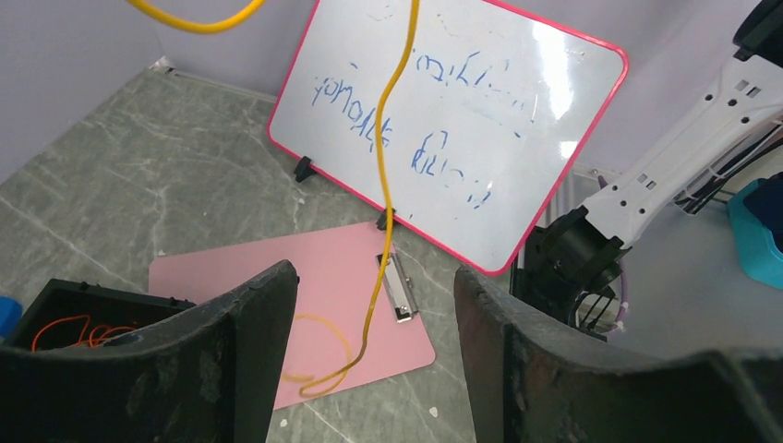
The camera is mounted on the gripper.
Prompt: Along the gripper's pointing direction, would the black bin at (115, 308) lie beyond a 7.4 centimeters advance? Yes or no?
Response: yes

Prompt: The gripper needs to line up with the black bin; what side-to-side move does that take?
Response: It comes to 27.3 centimeters to the left.

